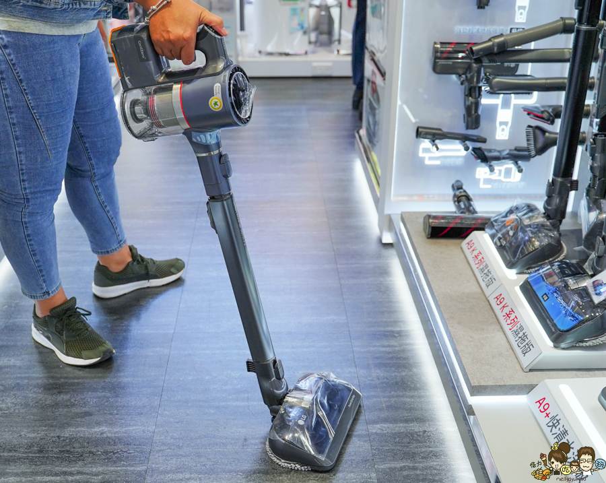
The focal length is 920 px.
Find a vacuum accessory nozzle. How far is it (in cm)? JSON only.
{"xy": [313, 422], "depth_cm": 197.4}
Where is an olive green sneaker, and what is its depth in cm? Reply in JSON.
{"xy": [136, 275], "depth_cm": 252.1}
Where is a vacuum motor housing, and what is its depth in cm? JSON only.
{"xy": [179, 87], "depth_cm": 173.0}
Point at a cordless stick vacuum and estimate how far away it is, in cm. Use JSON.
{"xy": [200, 122], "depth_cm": 174.0}
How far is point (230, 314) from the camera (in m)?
2.440
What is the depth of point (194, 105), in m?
1.722
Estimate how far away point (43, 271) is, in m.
2.185
